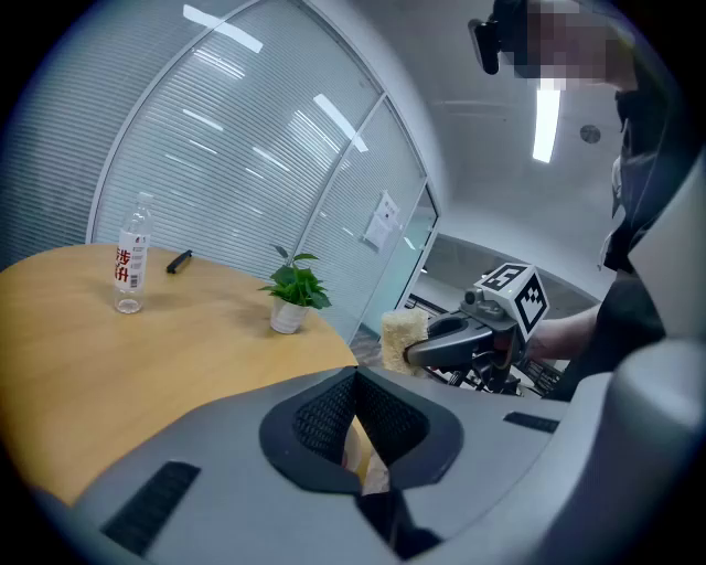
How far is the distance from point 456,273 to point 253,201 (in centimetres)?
399.7

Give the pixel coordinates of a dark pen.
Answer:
(179, 263)

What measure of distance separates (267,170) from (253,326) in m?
0.812

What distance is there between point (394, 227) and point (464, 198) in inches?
60.19

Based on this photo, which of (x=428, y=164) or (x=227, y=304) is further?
(x=428, y=164)

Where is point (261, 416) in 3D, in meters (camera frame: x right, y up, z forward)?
(-0.033, -0.049, 0.047)

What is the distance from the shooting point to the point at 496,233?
174.1cm

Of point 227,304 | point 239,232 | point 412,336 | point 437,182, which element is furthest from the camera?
point 437,182

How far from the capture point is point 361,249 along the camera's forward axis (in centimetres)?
137.9

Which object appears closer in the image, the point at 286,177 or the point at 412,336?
the point at 412,336

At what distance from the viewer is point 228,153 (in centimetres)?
56.7

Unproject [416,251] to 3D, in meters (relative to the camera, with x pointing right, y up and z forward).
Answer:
(0.785, 0.409, 1.964)

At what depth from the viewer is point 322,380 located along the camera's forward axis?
0.287 feet

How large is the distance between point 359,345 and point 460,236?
2026 millimetres

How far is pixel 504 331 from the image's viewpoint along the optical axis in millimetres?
140

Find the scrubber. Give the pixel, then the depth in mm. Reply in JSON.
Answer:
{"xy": [400, 337], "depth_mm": 184}

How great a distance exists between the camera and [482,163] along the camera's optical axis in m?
1.696

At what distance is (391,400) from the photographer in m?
0.072

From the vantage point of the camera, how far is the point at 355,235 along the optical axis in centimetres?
128.4
